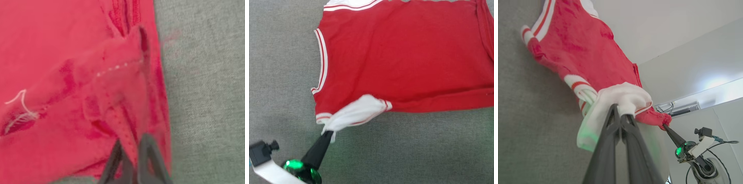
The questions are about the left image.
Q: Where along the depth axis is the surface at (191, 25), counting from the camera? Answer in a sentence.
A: Measured from the camera, the surface at (191, 25) is 17.4 cm away.
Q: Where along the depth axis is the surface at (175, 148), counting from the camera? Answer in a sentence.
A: Measured from the camera, the surface at (175, 148) is 14.1 cm away.
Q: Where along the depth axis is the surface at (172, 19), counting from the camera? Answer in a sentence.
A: Measured from the camera, the surface at (172, 19) is 18.4 cm away.
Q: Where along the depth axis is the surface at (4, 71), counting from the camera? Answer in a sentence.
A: Measured from the camera, the surface at (4, 71) is 21.7 cm away.
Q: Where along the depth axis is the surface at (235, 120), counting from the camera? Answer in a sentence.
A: Measured from the camera, the surface at (235, 120) is 13.5 cm away.
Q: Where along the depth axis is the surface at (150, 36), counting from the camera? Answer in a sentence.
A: Measured from the camera, the surface at (150, 36) is 17.7 cm away.
